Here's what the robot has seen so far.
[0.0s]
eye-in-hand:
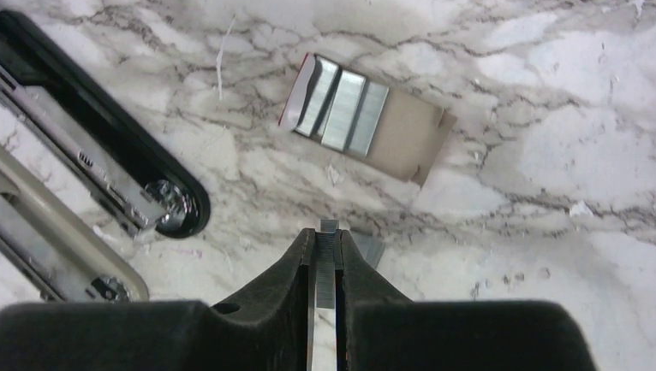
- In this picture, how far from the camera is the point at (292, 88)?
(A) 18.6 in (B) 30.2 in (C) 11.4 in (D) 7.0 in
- D
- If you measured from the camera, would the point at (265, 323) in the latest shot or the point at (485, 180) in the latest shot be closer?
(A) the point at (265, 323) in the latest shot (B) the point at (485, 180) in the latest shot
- A
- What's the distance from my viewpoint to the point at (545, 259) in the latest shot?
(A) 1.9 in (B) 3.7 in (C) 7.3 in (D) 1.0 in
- C
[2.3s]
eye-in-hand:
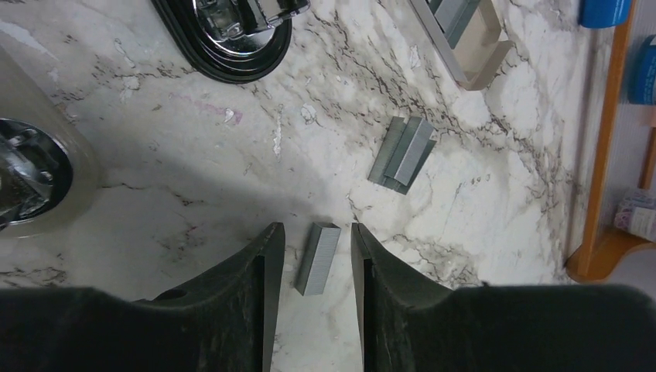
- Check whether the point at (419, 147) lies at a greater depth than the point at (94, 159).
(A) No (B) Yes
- B
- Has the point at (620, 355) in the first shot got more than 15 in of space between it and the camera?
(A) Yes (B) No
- B
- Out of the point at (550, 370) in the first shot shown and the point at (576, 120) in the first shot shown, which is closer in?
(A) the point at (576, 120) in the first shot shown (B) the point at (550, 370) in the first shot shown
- B
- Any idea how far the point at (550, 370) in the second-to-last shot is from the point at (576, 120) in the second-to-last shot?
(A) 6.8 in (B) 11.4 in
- A
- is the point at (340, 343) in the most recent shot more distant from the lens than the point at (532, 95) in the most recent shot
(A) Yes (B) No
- B
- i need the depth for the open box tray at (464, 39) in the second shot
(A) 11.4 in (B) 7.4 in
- B
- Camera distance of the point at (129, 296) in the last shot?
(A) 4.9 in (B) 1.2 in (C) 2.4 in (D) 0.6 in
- A
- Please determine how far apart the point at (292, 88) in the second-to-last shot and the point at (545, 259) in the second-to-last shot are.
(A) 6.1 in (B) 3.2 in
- A
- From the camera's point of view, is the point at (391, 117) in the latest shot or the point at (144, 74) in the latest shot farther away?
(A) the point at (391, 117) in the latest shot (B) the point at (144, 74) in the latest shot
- A
